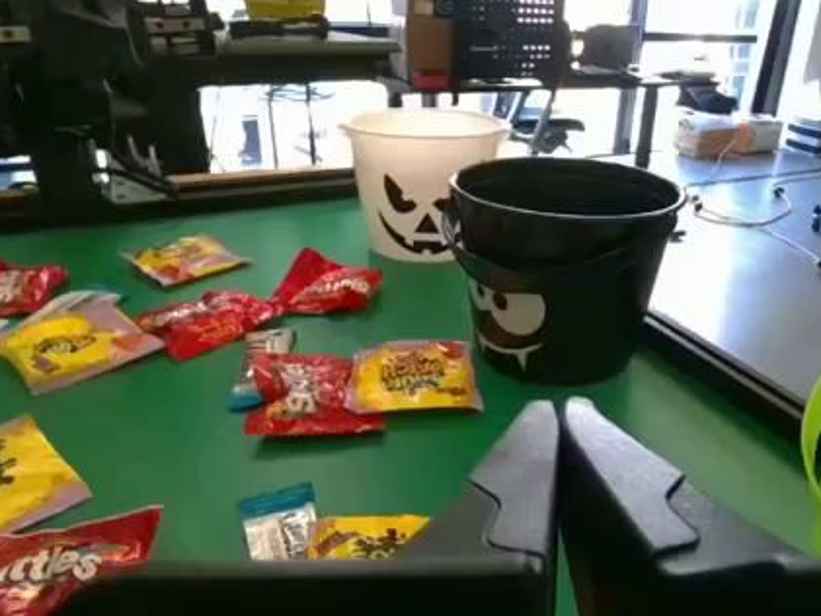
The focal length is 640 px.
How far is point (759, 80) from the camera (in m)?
4.771
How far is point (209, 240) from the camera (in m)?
0.591
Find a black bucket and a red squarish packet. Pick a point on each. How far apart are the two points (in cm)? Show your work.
Black bucket: at (537, 192), depth ≈ 46.1 cm
Red squarish packet: at (324, 287), depth ≈ 49.1 cm
Gap across the image ≈ 17.6 cm
Depth gap = 49.1 - 46.1 = 3.0 cm
Straight-line distance = sqrt(gap across the image^2 + depth gap^2) = sqrt(17.6^2 + 3.0^2) = 17.9 cm
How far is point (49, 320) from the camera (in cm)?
42.5
